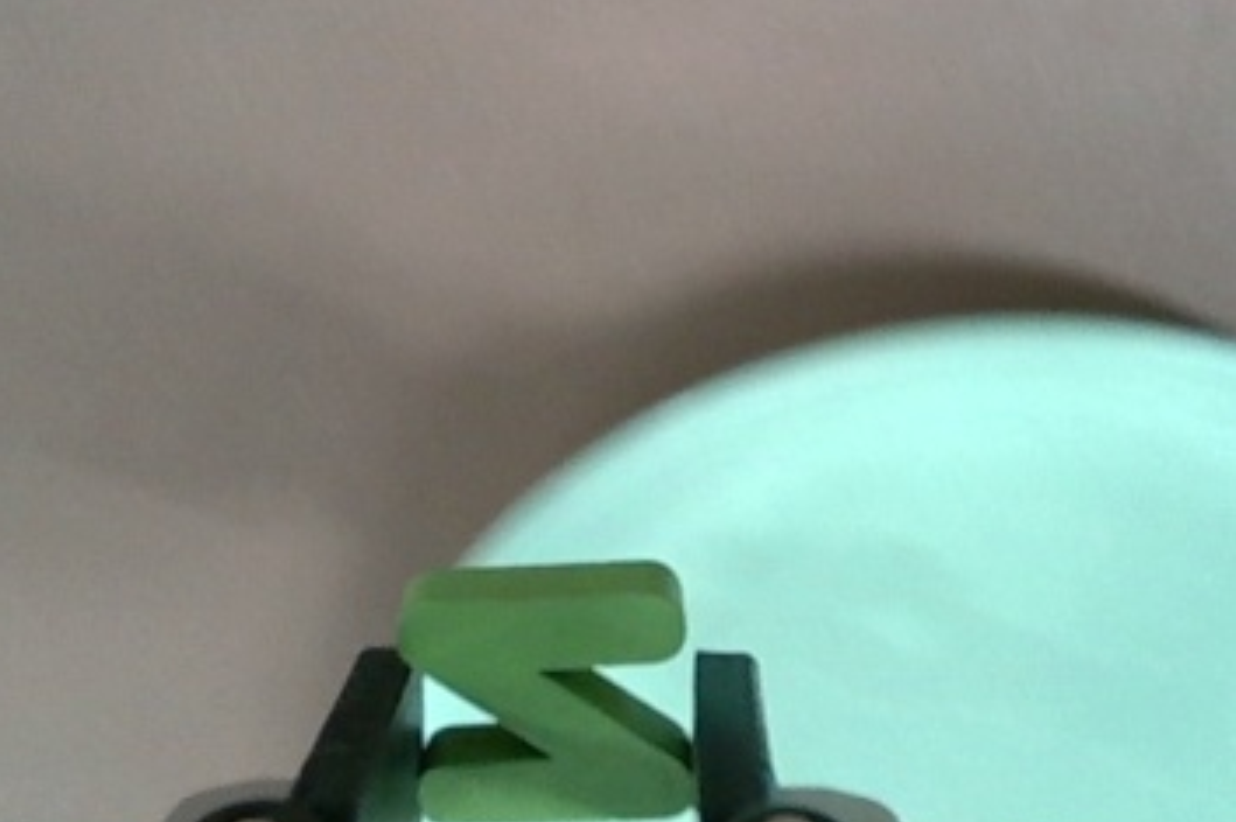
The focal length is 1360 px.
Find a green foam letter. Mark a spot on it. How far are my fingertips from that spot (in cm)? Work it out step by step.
Where the fingertips would meet: pixel (552, 779), depth: about 16.4 cm
Green foam letter: pixel (512, 638), depth: about 15.2 cm
Ahead = object depth - fingertip depth = 15.2 - 16.4 = -1.2 cm
Right of the fingertips: about -0.4 cm
Down from the fingertips: about -2.1 cm
Distance = sqrt(ahead^2 + right^2 + down^2) = sqrt((-1.2)^2 + (-0.4)^2 + (-2.1)^2) = 2.5 cm
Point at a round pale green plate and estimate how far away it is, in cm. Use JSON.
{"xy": [1153, 599], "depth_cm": 20.8}
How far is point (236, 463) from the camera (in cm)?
21.7
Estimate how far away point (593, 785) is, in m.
0.154
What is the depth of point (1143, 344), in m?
0.174
